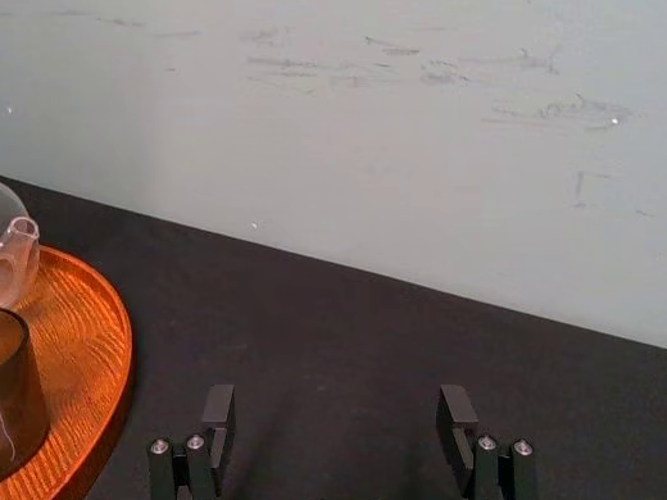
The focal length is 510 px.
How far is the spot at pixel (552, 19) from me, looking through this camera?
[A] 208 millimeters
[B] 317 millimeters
[B] 317 millimeters
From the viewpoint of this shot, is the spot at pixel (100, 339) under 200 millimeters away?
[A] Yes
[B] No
[B] No
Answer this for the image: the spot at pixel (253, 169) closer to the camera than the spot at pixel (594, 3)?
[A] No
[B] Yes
[A] No
